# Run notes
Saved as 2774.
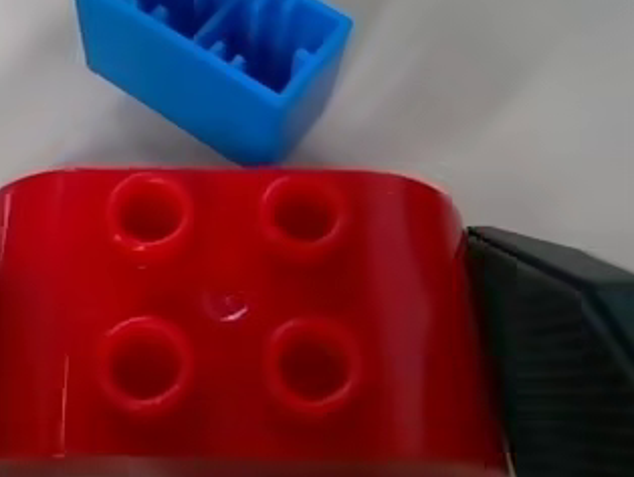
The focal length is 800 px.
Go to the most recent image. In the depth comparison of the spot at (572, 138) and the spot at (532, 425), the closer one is the spot at (532, 425).
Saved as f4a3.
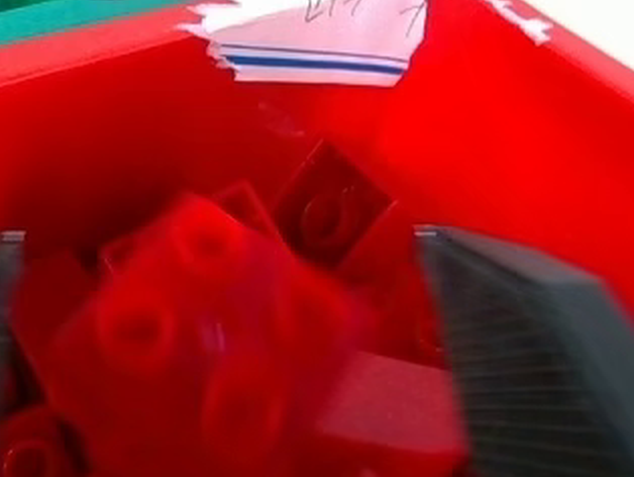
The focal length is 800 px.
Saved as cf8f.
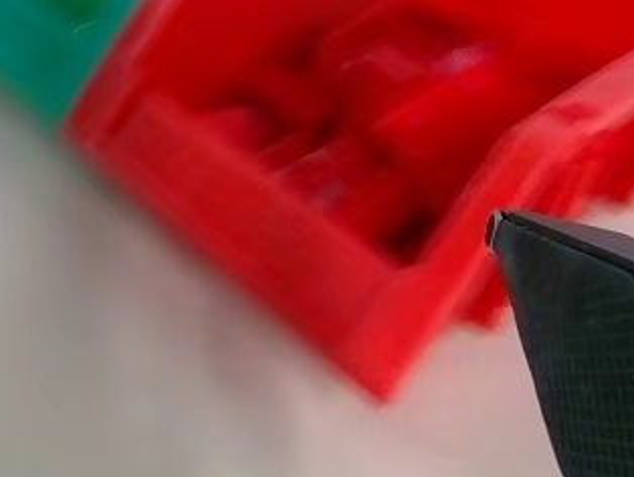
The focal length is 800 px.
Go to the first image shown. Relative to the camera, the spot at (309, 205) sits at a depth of 0.086m.
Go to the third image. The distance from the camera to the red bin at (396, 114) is 0.219m.
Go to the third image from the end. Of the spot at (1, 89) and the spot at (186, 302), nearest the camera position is the spot at (186, 302).
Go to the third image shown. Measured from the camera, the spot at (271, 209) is 0.205m away.
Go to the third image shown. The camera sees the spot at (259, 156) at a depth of 0.240m.
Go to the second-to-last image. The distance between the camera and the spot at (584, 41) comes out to 0.173m.
